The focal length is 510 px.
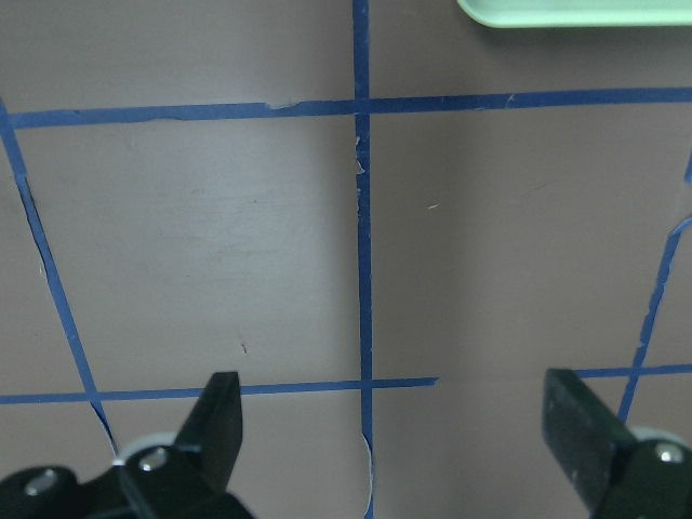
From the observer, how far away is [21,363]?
1.390 ft

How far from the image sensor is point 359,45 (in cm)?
32.2

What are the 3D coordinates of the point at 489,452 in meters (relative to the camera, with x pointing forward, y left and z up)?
(0.490, -0.130, -0.189)

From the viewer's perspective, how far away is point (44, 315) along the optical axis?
403 mm

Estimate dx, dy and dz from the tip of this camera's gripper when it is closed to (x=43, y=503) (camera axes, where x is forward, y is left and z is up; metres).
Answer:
(-0.073, 0.065, -0.003)

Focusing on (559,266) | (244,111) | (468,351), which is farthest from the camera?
(468,351)

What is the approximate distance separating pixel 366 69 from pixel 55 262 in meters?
0.271

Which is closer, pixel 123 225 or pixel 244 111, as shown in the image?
pixel 244 111

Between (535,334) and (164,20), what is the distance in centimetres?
36.4

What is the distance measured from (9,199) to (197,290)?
0.475ft

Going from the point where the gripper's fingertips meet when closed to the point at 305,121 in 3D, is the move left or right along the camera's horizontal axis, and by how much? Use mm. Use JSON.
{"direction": "left", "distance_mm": 45}

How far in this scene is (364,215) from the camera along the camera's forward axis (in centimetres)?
37.4

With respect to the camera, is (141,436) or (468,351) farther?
(141,436)

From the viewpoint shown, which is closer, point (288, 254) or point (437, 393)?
point (288, 254)

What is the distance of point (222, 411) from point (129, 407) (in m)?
0.379

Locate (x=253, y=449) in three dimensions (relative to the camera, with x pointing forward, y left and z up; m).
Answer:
(0.477, 0.096, -0.181)

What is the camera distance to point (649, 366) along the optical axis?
449 millimetres

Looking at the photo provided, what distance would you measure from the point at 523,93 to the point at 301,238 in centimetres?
18.6

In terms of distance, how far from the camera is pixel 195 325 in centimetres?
41.2

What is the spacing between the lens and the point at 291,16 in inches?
12.34

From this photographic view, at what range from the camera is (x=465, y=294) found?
0.409 m

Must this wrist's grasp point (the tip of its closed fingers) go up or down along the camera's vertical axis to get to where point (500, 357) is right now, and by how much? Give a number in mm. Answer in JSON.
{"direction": "down", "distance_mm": 48}

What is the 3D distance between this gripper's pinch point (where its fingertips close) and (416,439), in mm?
349

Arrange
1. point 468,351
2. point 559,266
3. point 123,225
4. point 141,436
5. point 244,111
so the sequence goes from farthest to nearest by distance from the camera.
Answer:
1. point 141,436
2. point 468,351
3. point 559,266
4. point 123,225
5. point 244,111

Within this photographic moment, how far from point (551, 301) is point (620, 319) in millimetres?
65

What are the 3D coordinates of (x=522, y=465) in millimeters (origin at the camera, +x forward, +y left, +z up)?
(500, -166, -205)

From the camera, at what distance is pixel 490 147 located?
35.5 cm
